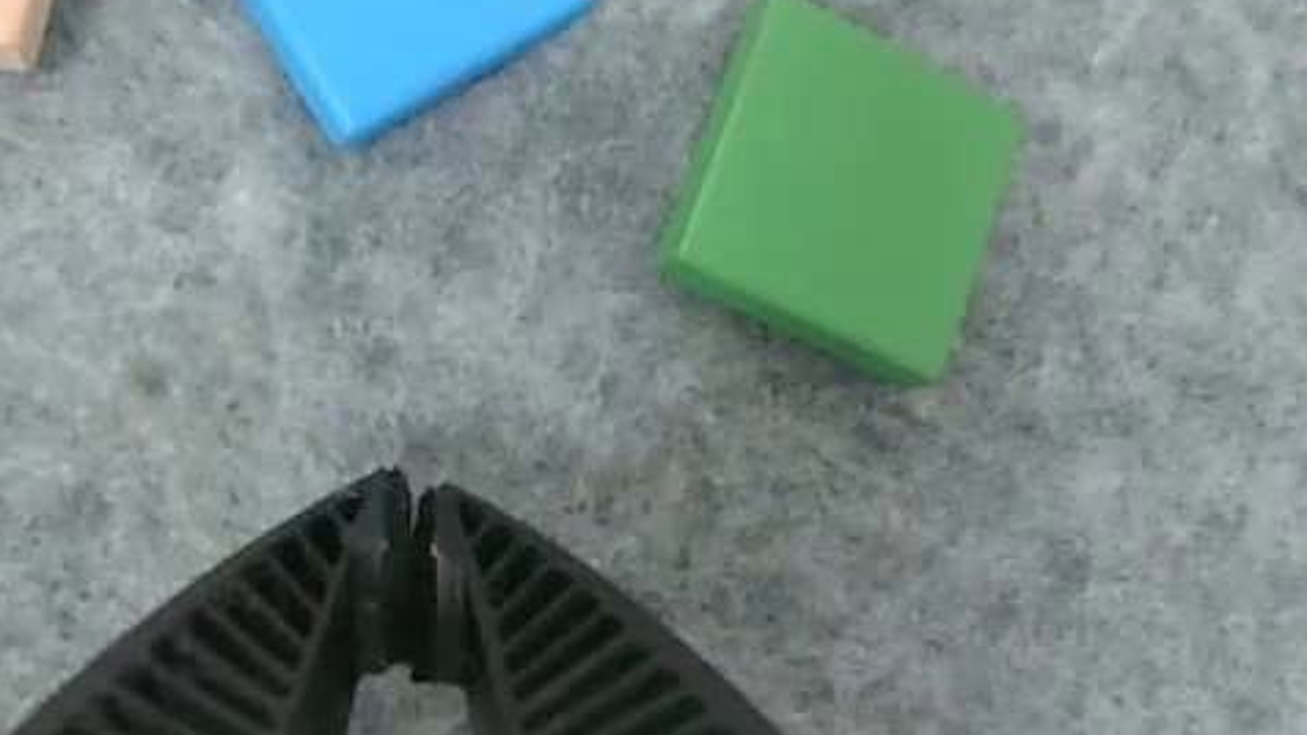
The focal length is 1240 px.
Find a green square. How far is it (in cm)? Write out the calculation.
Pixel: (843, 185)
Edges: (705, 127), (984, 251)
Size in pixels = sqrt((984 - 705)^2 + (251 - 127)^2) = 305 px
Real size: about 3.6 cm
Depth = focal length * real size / size in pixels = 1240 * 3.6 / 305 = 14.6 cm
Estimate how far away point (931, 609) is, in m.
0.149
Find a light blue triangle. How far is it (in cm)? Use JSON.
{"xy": [370, 15], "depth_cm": 13.5}
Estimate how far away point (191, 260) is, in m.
0.137
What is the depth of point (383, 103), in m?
0.135
